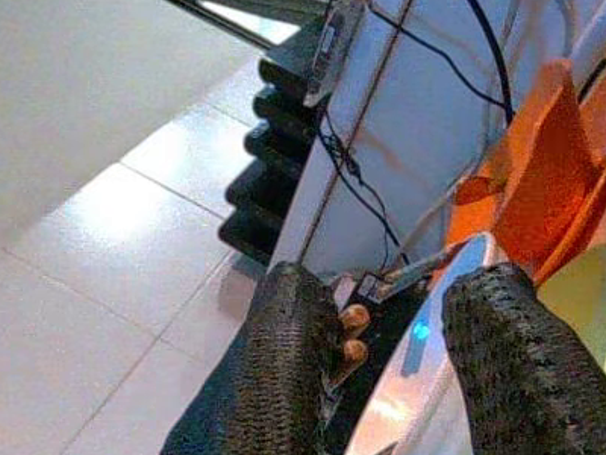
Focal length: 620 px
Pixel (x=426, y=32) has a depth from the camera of 56.4 centimetres.
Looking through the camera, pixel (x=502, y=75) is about 53.5 centimetres away.
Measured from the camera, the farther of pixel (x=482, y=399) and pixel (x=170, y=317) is pixel (x=170, y=317).
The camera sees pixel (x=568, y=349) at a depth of 7.1 centimetres.
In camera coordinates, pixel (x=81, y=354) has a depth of 105.1 centimetres.
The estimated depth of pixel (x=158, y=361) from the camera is 107.0 centimetres.
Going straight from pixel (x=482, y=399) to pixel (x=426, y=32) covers 53.3 centimetres.
